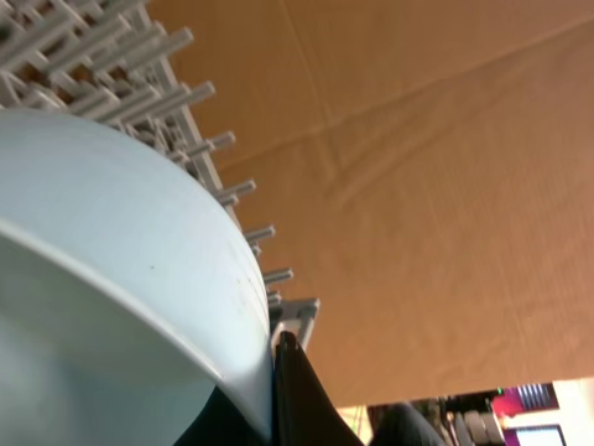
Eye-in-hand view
which of pixel <406, 346> and pixel <499, 125> does the camera see from farther away
Answer in JSON.

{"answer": "pixel <406, 346>"}

For this image, determine the depth of pixel <514, 326>. I need it in centimetres. Answer in JSON.

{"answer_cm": 52.9}

hey which is further back, pixel <536, 406> or pixel <212, 115>
Answer in JSON.

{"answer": "pixel <536, 406>"}

Camera distance of pixel <343, 81> in centimetres? Answer in JSON.

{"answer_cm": 47.0}

From pixel <212, 115>, how far is pixel <267, 79> in centimetres? Answer in JSON.

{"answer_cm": 8.7}

please estimate depth for pixel <267, 79>
I need it in centimetres. Answer in JSON.

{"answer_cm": 48.5}

Measure pixel <406, 346> to pixel <536, 406>, straight line. I need it in centimetres. Answer in JSON.

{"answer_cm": 245.1}

